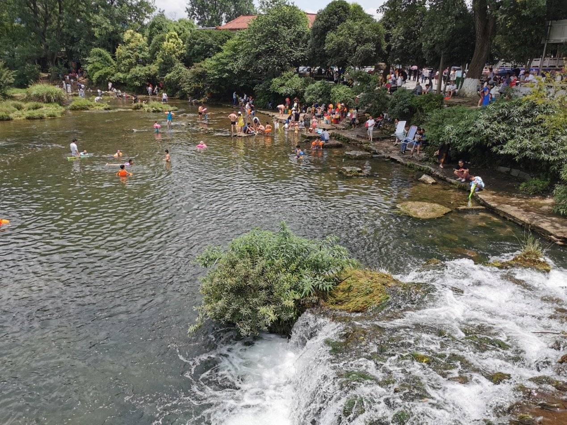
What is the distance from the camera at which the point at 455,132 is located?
20.1 metres

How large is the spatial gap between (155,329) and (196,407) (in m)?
2.78

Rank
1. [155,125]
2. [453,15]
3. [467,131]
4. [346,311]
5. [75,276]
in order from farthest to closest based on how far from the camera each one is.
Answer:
1. [155,125]
2. [453,15]
3. [467,131]
4. [75,276]
5. [346,311]

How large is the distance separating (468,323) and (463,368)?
1761mm

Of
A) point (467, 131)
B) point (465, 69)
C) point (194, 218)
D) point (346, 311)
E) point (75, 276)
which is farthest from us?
point (465, 69)

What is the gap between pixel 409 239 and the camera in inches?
538

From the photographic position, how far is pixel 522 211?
15156mm

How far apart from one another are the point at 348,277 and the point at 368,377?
11.4ft

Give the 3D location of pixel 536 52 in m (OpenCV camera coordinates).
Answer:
(16.53, -10.50, 23.88)

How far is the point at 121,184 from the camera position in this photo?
62.9ft

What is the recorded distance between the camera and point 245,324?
28.1 feet

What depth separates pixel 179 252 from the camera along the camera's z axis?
12852 millimetres

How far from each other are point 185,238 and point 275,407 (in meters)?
8.01

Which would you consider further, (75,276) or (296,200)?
(296,200)

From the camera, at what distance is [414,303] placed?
938 cm

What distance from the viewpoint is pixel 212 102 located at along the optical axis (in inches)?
2040

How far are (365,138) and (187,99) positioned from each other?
3600 centimetres

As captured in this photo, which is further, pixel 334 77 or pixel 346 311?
pixel 334 77

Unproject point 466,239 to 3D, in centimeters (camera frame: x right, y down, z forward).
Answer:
(678, 102, 1355)

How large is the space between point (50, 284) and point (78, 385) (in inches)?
175

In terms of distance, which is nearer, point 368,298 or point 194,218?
point 368,298

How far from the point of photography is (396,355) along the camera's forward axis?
7.47 metres

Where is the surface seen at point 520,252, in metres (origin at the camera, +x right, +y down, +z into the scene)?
(7.88, 1.35, 12.16)
